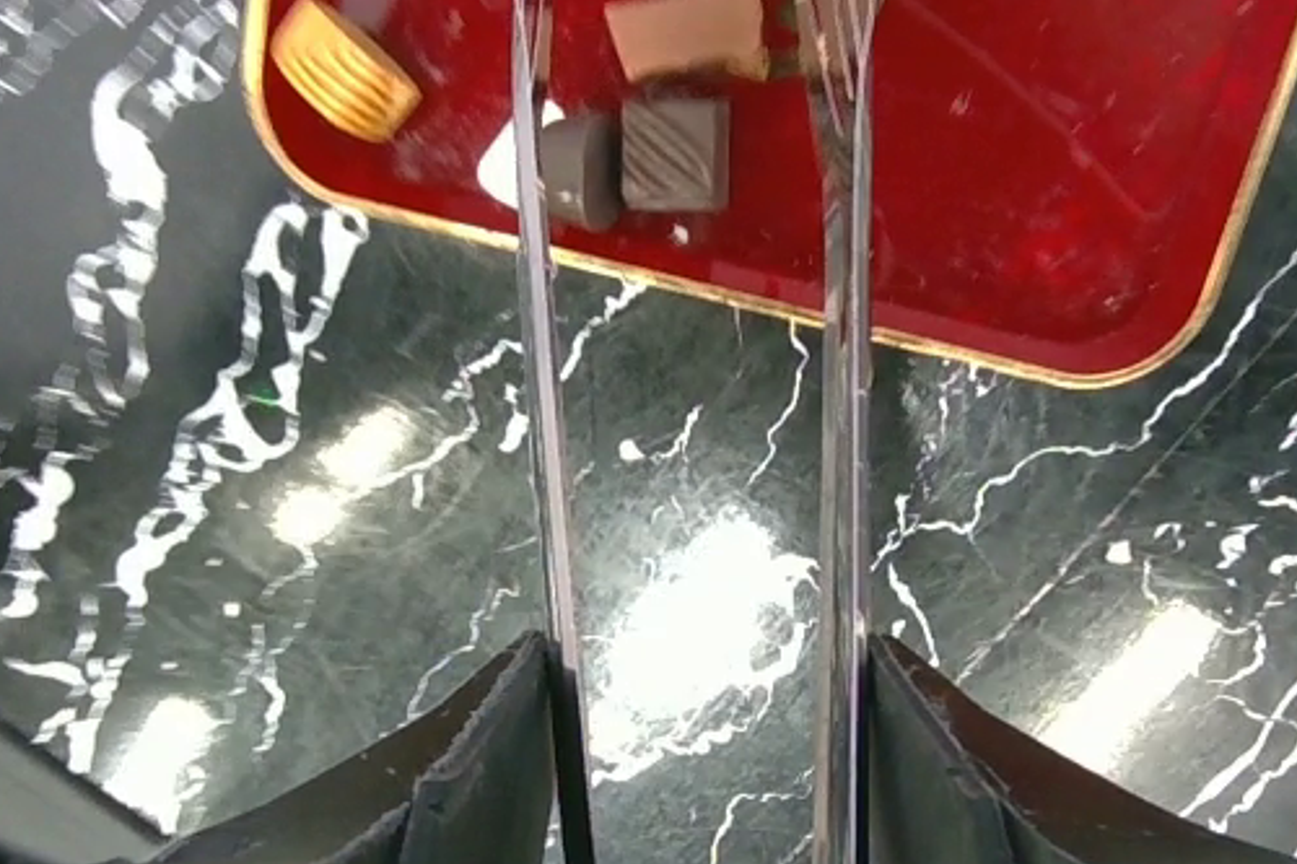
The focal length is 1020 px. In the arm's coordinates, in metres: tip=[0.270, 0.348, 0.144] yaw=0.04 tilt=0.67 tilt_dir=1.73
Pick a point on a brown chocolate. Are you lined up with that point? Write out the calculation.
Brown chocolate: at (675, 138)
Where the gripper would land, going straight down: (759, 496)
Gap right in the picture ≈ -0.018 m
Gap up in the picture ≈ 0.091 m
Picture right, in the arm's axes = (cos(yaw), sin(yaw)) = (cos(0.04), sin(0.04)) = (0.999, 0.040)
Picture up, in the arm's axes = (-sin(yaw), cos(yaw)) = (-0.040, 0.999)
Move = gap right * picture right + gap up * picture up = -0.018 * (0.999, 0.040) + 0.091 * (-0.040, 0.999) = (-0.022, 0.090) m
Target = tip + move = (0.270, 0.348) + (-0.022, 0.090) = (0.248, 0.438) m
Distance to move = sqrt((-0.022)^2 + 0.090^2) = 0.093 m
Lined up (within 0.02 m)? 0.093 >= 0.02, so no
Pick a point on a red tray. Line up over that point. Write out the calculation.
Red tray: at (1090, 48)
Where the gripper would land, going straight down: (759, 496)
Gap right in the picture ≈ 0.081 m
Gap up in the picture ≈ 0.112 m
Picture right, in the arm's axes = (cos(yaw), sin(yaw)) = (cos(0.04), sin(0.04)) = (0.999, 0.040)
Picture up, in the arm's axes = (-sin(yaw), cos(yaw)) = (-0.040, 0.999)
Move = gap right * picture right + gap up * picture up = 0.081 * (0.999, 0.040) + 0.112 * (-0.040, 0.999) = (0.076, 0.115) m
Target = tip + move = (0.270, 0.348) + (0.076, 0.115) = (0.346, 0.463) m
Distance to move = sqrt(0.076^2 + 0.115^2) = 0.138 m
Lined up already (within 0.02 m)? 0.138 >= 0.02, so no
